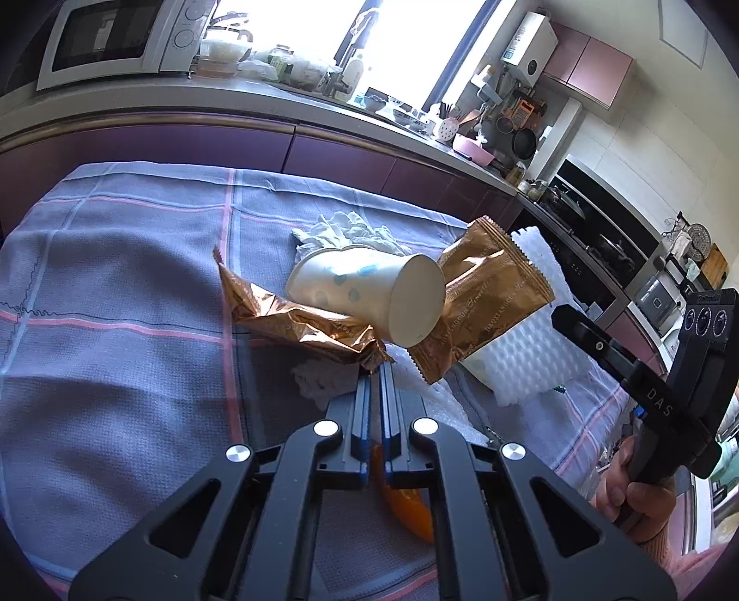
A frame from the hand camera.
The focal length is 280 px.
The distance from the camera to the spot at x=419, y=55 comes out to 1.112 m.
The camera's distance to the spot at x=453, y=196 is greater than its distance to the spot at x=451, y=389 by 0.857 m.
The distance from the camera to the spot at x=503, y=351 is 0.183 m.
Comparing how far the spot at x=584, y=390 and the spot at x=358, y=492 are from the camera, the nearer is the spot at x=358, y=492.
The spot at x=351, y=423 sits 0.083 m from the camera.
